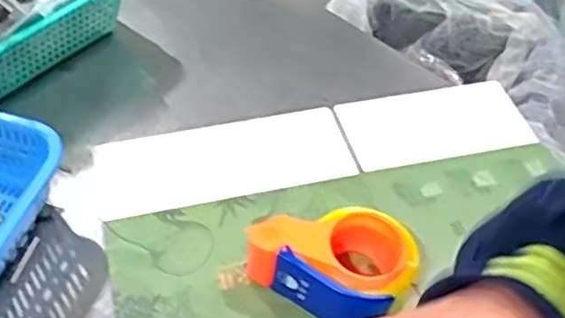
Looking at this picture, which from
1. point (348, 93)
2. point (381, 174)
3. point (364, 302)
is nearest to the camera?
point (364, 302)

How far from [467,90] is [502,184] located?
0.486 ft

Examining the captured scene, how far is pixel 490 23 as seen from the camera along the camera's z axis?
137.8 centimetres

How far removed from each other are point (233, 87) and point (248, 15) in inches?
5.84

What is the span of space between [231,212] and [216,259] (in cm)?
6.3

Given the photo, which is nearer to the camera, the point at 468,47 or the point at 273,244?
the point at 273,244

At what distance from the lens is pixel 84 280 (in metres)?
0.745

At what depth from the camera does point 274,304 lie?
2.398 feet

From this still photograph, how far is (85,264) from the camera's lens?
29.83 inches

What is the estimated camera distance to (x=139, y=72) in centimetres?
95.9

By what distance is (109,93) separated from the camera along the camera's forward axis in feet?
3.065

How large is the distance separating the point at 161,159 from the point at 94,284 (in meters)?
0.184

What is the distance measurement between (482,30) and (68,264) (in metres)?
0.939

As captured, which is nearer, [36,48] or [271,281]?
[271,281]

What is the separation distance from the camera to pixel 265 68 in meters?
0.980

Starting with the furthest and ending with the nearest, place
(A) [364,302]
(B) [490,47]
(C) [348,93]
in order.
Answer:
(B) [490,47], (C) [348,93], (A) [364,302]

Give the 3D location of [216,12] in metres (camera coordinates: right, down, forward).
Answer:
(-0.098, -0.216, 1.048)

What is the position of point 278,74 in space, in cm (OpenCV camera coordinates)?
(-0.7, -11.5, 97.5)

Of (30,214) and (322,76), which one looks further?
(322,76)

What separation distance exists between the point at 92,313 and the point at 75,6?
0.411 meters

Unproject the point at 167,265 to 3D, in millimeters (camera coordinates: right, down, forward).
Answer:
(-124, 115, 758)

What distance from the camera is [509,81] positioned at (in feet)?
4.542

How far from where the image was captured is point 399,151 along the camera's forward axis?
0.883 m
